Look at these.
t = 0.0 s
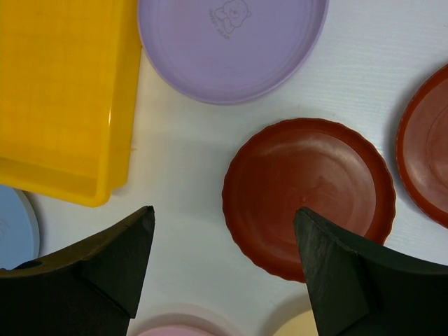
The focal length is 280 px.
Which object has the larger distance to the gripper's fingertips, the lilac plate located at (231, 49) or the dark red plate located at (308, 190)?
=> the lilac plate
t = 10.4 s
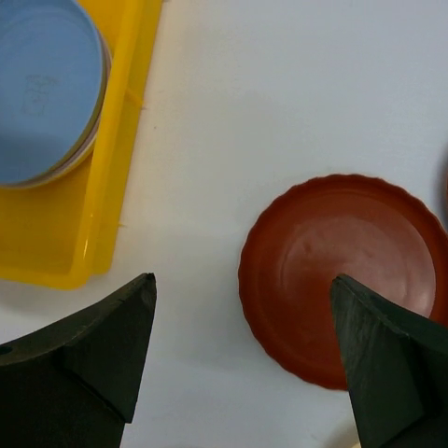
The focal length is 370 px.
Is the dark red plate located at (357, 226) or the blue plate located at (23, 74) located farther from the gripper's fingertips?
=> the blue plate
